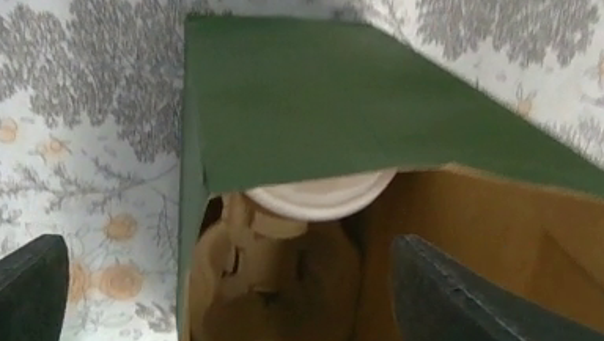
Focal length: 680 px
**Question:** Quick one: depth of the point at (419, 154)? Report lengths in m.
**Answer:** Roughly 0.185 m.

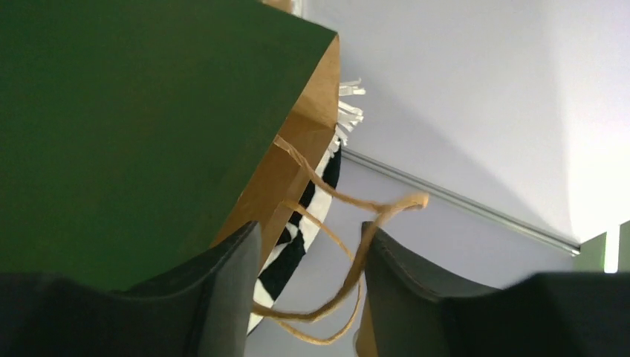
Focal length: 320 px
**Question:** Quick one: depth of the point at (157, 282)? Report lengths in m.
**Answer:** Roughly 0.073 m.

